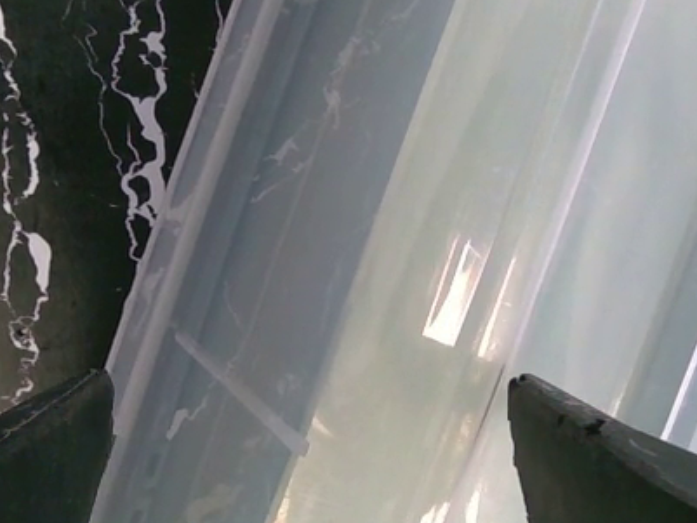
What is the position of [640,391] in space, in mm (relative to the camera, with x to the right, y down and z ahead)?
(75, 34, 176)

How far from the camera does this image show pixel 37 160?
290mm

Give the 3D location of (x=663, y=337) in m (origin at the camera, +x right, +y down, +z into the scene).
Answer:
(0.080, 0.020, 0.176)

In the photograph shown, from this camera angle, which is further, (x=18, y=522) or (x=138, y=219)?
(x=138, y=219)

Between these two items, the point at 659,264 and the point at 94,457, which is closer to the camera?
the point at 94,457

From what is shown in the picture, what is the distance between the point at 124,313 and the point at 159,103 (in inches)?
3.87

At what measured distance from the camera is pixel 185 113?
1.034 feet

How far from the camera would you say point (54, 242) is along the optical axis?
0.976 feet

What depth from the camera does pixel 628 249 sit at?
17.6cm

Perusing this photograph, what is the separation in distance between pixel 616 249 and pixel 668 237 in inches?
0.57

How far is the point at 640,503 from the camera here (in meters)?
0.09

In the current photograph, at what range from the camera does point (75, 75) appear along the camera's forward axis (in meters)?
0.29

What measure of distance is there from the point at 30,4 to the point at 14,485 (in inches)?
9.74

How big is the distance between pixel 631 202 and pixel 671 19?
0.04m

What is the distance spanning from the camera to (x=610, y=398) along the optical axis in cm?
17.8

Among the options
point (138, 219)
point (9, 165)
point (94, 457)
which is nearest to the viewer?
point (94, 457)

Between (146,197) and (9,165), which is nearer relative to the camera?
(9,165)

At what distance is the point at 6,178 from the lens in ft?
0.94

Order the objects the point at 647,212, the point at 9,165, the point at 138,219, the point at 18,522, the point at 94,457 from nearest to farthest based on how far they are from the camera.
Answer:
1. the point at 18,522
2. the point at 94,457
3. the point at 647,212
4. the point at 9,165
5. the point at 138,219

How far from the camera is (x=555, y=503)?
0.12m

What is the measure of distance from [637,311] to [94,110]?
0.24 m

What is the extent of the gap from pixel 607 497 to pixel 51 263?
26.5 cm

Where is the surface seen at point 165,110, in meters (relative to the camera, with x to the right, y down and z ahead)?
(-0.084, -0.069, 0.311)
